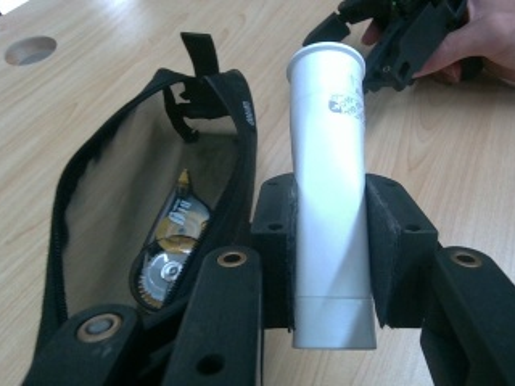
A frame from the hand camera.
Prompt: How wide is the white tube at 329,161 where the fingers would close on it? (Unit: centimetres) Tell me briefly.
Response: A gripper closing on the white tube at 329,161 needs an opening of about 1.9 cm.

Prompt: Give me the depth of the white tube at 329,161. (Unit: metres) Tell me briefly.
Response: The white tube at 329,161 lies at roughly 0.100 m from the camera.

